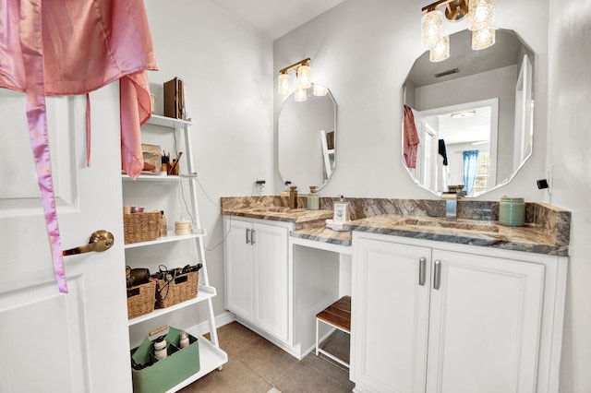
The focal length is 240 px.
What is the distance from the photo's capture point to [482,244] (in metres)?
1.00

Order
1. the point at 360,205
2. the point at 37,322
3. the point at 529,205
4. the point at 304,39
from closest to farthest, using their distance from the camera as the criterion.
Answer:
the point at 37,322 < the point at 529,205 < the point at 360,205 < the point at 304,39

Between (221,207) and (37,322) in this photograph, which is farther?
(221,207)

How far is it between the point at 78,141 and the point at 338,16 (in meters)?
2.22

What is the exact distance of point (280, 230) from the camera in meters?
1.73

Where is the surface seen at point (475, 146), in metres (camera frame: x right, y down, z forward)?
(1.16, -0.33, 1.57)

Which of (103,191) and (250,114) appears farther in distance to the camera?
(250,114)

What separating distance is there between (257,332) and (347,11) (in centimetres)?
284

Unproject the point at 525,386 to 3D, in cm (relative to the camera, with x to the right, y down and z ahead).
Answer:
(90, 74, 95)

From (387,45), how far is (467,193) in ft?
4.05

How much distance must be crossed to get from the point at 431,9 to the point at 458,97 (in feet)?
1.89

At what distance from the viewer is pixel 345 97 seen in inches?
82.7

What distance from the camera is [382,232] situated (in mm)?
1264

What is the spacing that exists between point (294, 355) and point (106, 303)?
141cm

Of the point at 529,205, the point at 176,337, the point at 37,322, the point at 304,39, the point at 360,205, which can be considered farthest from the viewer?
the point at 304,39

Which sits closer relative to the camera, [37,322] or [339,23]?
[37,322]

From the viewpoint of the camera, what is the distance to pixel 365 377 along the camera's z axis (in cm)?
138

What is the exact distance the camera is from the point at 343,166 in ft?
7.03

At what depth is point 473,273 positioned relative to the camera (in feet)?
3.42

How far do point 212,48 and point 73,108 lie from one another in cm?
175

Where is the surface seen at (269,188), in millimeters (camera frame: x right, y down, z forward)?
(-289, -86, 2672)

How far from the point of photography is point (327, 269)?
197 centimetres

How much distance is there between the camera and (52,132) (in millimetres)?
707
